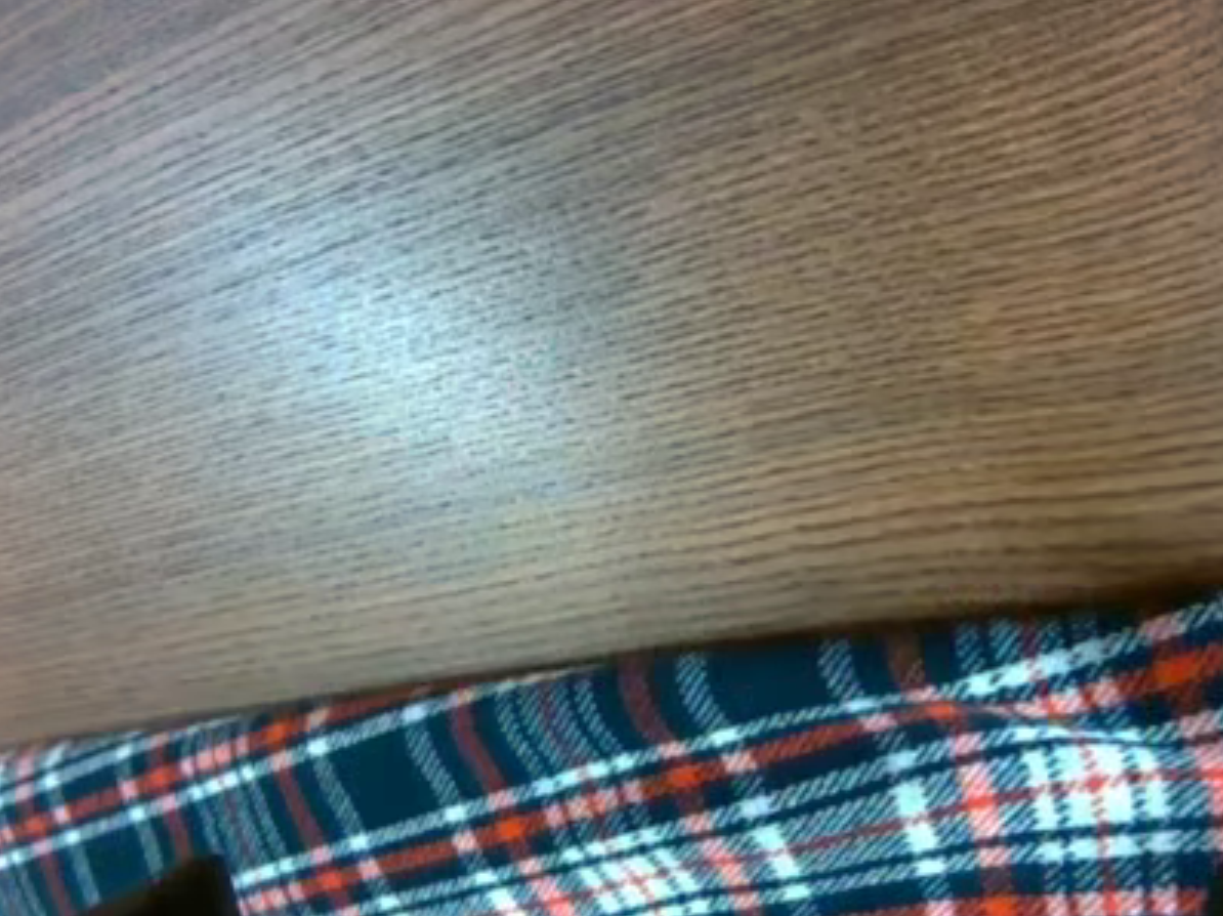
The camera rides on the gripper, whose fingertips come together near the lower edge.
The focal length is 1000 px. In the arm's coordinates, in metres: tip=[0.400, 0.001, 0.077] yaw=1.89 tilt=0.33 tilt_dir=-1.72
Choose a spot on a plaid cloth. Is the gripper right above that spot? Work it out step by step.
Plaid cloth: pixel (791, 868)
Going straight down, the gripper lands at: (878, 639)
Error right in the picture ≈ -0.014 m
Error up in the picture ≈ -0.049 m
Picture right, in the arm's axes = (cos(yaw), sin(yaw)) = (cos(1.89), sin(1.89)) = (-0.314, 0.949)
Picture up, in the arm's axes = (-sin(yaw), cos(yaw)) = (-0.949, -0.314)
Move = error right × picture right + error up × picture up = -0.014 × (-0.314, 0.949) + (-0.049) × (-0.949, -0.314) = (0.051, 0.002) m
New position = tip + move = (0.400, 0.001) + (0.051, 0.002) = (0.451, 0.003) m
Length of the move = √(0.051² + 0.002²) = 0.051 m
Lined up (within 0.02 m)? 0.051 ≥ 0.02, so no
